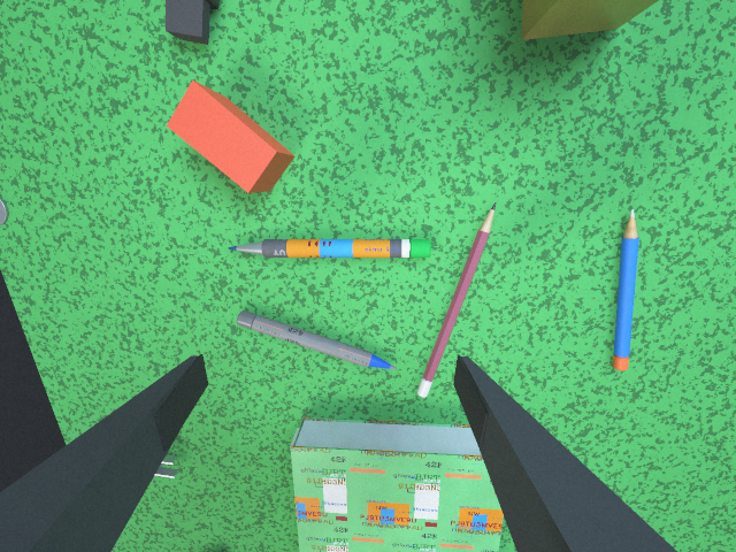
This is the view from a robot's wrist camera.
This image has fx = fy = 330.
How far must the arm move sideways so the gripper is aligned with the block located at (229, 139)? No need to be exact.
Roughly 5 cm to the left for the block located at (229, 139).
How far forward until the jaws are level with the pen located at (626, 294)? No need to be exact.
5 cm ahead.
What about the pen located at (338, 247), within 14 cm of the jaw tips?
yes
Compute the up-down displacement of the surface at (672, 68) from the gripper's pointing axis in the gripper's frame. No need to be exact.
It's 13 cm up.
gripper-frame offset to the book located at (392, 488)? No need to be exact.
It needs 3 cm to the right, 12 cm down and 3 cm forward.
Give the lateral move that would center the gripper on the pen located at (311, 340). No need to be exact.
2 cm to the left or so.
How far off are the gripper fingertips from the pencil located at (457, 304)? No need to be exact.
I'd put it at 9 cm.
